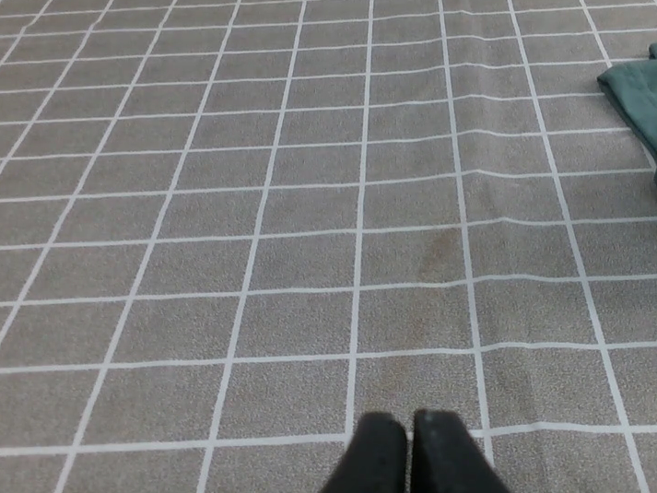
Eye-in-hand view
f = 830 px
The distance between the camera and the spot at pixel column 316, row 331 comes out to 330mm.
From where the picture was taken, the spot at pixel column 349, row 35 is about 545mm away.
Comparing the spot at pixel column 609, row 118 and the spot at pixel column 300, row 84, the smaller distance from the camera belongs to the spot at pixel column 609, row 118.
